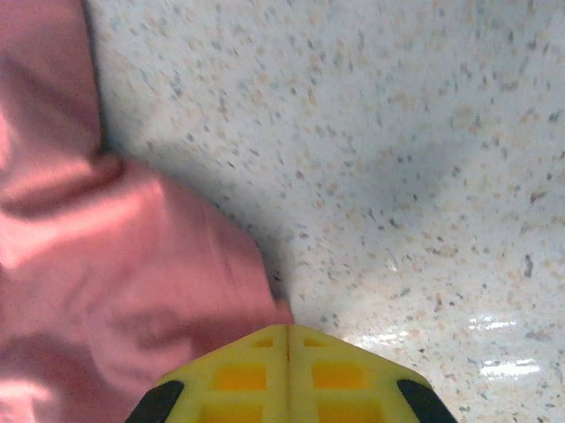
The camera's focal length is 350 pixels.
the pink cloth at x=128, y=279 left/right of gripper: Left
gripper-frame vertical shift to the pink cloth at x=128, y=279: 1.1 inches down
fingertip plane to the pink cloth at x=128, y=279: 2.5 inches
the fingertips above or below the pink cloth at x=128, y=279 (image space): Below
